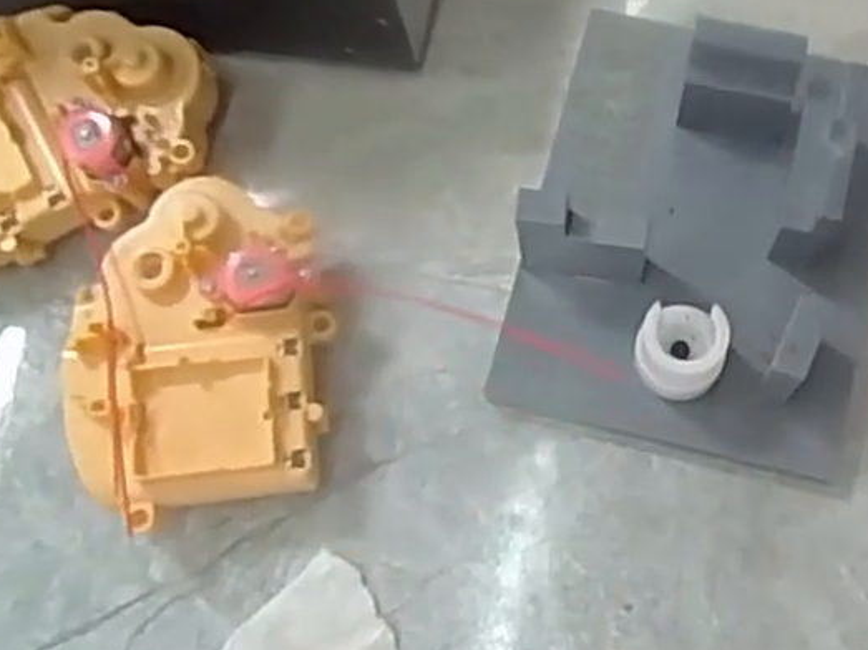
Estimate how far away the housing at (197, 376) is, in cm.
31.8
